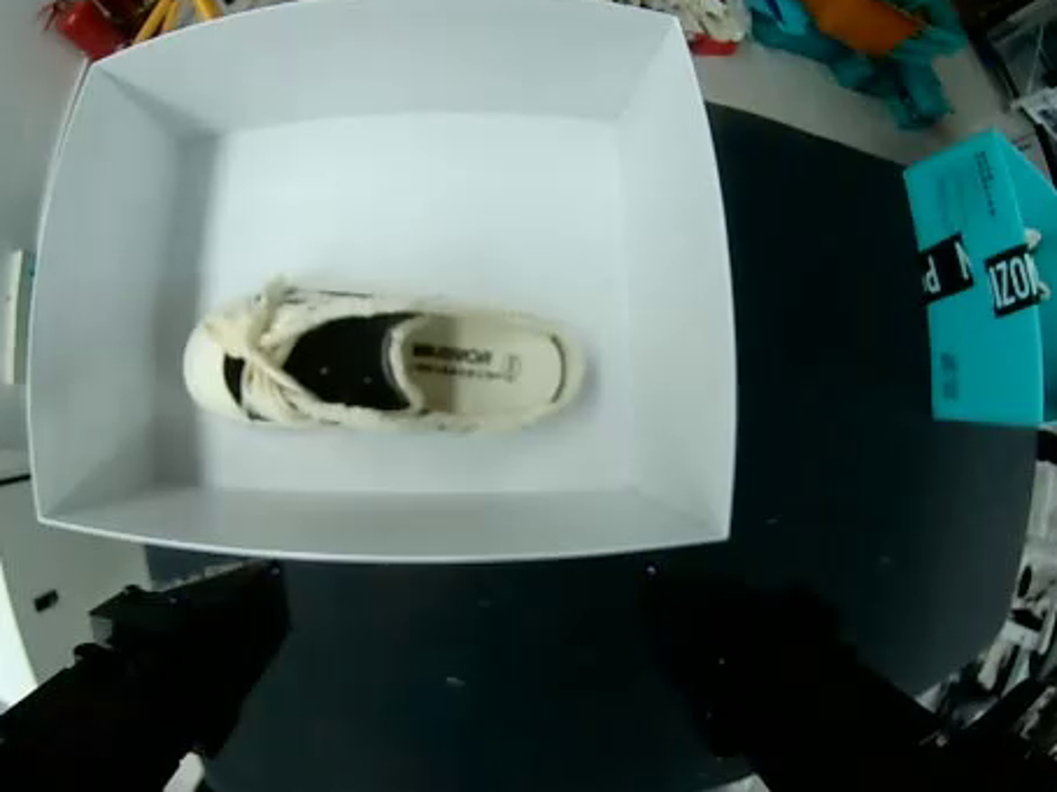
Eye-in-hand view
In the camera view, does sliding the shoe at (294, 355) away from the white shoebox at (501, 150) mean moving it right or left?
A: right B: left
B
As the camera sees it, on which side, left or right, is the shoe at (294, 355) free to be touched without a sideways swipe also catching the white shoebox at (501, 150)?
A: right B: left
B
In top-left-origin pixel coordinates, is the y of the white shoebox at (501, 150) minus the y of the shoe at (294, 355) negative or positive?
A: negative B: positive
A
